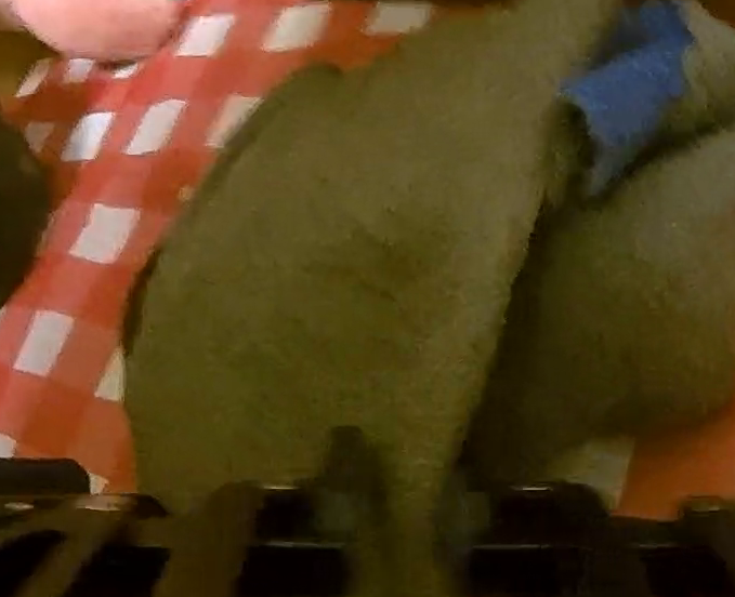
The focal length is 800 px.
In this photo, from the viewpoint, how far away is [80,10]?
366 mm

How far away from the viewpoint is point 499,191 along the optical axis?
14.7cm

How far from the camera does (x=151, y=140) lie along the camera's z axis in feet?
1.146

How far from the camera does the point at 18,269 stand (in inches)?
13.55

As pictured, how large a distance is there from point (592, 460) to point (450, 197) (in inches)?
2.95

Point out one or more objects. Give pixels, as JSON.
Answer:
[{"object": "grey towel", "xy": [355, 264]}]

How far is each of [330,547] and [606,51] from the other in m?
0.123

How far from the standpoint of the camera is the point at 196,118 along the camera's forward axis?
1.111ft

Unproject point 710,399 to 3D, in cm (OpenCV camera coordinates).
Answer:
(7.5, 2.3, 16.7)

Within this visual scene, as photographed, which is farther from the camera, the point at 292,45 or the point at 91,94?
the point at 91,94

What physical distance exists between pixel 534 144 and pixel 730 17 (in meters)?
0.111

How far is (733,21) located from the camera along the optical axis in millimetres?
214

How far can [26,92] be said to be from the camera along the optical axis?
455mm

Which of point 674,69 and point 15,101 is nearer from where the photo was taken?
point 674,69

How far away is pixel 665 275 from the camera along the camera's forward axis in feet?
0.503

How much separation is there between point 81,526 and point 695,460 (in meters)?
0.138

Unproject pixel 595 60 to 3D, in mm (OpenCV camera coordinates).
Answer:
(49, -51, 163)
